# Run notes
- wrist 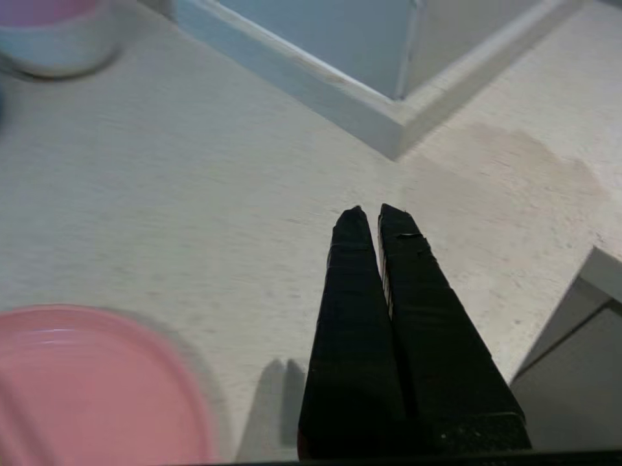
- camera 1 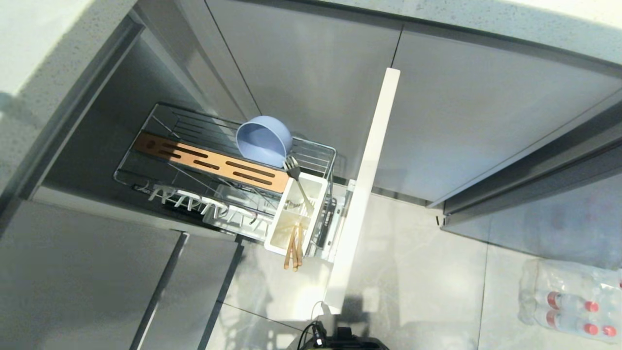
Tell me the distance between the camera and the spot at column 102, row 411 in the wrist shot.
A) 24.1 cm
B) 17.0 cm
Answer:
A
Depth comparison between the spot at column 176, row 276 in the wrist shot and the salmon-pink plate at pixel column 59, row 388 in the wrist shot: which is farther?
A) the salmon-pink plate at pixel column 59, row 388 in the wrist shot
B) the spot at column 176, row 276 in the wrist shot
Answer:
B
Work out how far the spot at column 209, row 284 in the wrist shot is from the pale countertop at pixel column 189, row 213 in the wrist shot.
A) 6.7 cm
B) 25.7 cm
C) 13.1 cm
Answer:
A
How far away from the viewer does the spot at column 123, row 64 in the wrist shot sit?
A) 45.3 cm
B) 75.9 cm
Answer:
A
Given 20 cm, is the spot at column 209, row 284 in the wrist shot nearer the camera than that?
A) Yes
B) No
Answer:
B
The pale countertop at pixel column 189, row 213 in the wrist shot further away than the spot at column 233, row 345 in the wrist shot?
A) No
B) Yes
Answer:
B
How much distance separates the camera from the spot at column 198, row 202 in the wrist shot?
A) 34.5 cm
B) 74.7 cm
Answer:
A
